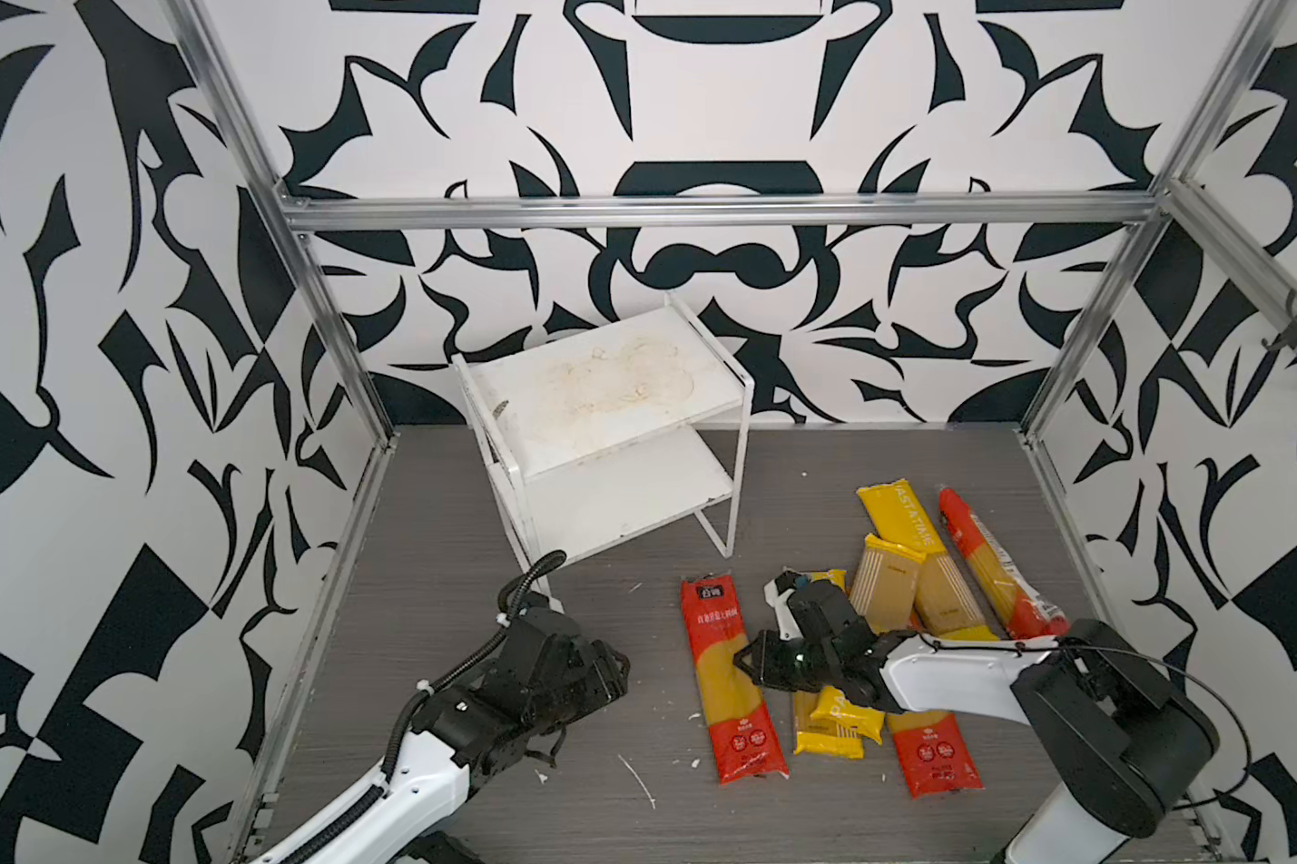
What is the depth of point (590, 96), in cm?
85.7
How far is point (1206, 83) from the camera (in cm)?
85.3
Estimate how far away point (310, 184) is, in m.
0.942
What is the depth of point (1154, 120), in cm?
89.3
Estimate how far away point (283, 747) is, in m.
0.903
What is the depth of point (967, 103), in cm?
87.1
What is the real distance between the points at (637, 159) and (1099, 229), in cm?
67.5
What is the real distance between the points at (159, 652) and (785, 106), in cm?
98.1
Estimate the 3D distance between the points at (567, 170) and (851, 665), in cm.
73.4
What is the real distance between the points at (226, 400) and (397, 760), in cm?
58.4
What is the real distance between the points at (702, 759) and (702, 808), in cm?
5.7
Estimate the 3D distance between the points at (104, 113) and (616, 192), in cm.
55.8
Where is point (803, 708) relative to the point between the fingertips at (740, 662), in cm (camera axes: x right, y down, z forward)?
7.8, 4.7, -4.8
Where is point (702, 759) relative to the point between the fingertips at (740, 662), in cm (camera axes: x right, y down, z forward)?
-5.3, 10.5, -6.8
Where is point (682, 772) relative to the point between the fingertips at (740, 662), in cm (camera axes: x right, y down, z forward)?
-7.8, 12.0, -7.2
